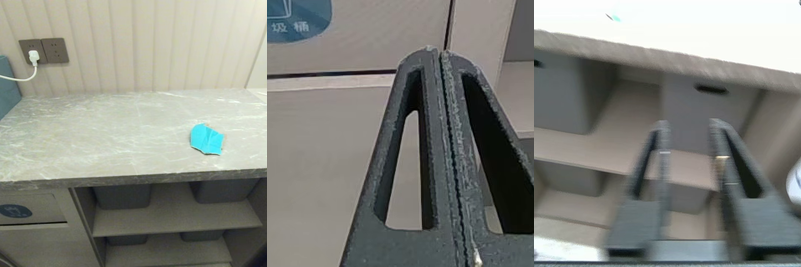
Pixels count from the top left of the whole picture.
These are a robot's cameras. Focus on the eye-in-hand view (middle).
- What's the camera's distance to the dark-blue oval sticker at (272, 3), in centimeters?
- Estimated at 46.3 centimeters.
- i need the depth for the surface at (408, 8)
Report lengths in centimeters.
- Around 48.4 centimeters.
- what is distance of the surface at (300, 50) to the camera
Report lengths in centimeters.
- About 52.4 centimeters.
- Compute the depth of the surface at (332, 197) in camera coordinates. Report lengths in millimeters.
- I'd say 738 millimeters.
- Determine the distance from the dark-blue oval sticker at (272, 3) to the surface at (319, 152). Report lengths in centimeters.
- The distance is about 23.0 centimeters.
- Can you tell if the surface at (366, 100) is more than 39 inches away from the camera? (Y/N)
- N.
